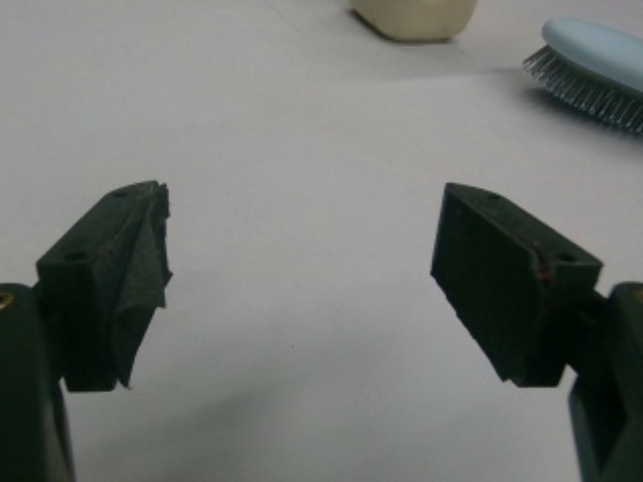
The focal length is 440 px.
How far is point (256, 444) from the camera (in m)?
0.12
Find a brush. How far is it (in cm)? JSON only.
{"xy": [615, 75], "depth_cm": 27.0}
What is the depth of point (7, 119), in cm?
20.0
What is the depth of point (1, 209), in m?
0.16
